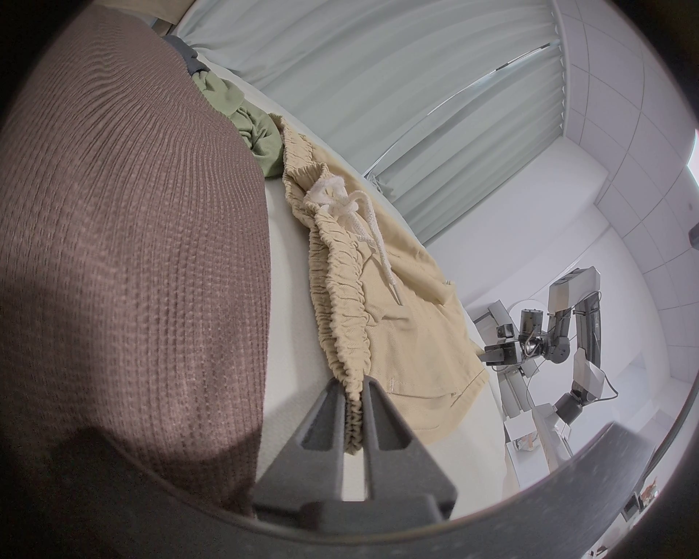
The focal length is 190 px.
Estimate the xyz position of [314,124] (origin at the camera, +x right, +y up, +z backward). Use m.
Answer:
(-0.200, 0.883, -0.877)

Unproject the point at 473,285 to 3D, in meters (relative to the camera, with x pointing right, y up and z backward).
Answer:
(1.516, -0.072, -2.055)

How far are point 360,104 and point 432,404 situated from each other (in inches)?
51.59

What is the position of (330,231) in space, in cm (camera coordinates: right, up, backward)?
(-1.1, 2.8, -10.6)

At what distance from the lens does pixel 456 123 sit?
1012 millimetres

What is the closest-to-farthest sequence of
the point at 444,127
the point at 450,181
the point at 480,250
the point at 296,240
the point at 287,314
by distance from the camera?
the point at 287,314 → the point at 296,240 → the point at 444,127 → the point at 450,181 → the point at 480,250

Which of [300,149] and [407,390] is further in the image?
[300,149]

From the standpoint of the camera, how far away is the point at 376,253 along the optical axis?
5.27 inches

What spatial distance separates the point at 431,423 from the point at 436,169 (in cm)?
179.2

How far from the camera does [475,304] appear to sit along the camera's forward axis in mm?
2155

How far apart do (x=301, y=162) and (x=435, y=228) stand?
220.4cm

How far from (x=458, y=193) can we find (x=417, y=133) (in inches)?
35.20

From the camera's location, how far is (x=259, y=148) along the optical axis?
4.81 inches

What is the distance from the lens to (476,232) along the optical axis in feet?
6.407

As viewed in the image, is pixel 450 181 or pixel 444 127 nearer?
pixel 444 127

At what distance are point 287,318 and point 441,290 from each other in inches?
10.23

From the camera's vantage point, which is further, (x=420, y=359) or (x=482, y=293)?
(x=482, y=293)

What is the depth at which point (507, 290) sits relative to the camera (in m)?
1.965

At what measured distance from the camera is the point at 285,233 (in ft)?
0.389

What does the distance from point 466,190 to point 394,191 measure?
880mm

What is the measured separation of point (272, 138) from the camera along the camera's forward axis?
131 mm

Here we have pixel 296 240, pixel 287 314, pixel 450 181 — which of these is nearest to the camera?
pixel 287 314

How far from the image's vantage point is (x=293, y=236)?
12.3cm
